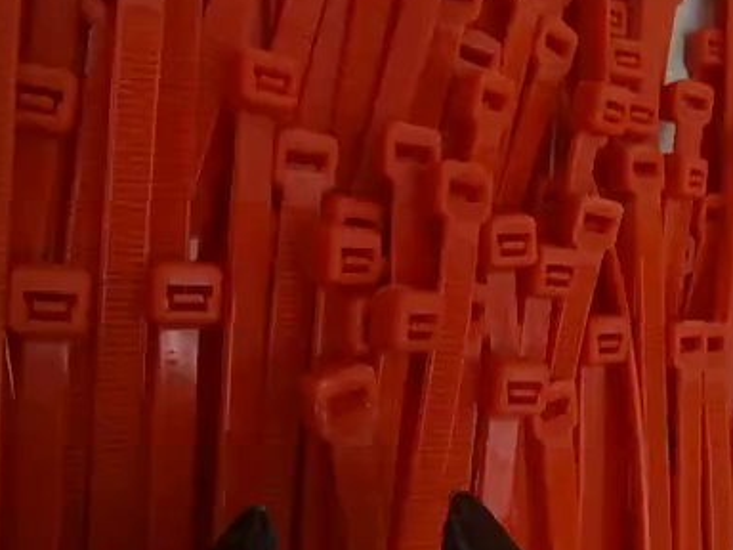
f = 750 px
the spot at pixel (x=583, y=65) camera distance: 13.8cm
the spot at pixel (x=245, y=308) depth (from camera): 10.1cm
viewer distance to the spot at pixel (x=401, y=487): 11.0cm
nearer to lens (the spot at pixel (x=573, y=445) / the spot at pixel (x=20, y=539)): the spot at pixel (x=20, y=539)
measured depth of the spot at pixel (x=680, y=310): 14.8cm
the spot at pixel (x=401, y=487) → the spot at pixel (x=245, y=308) length: 3.6cm
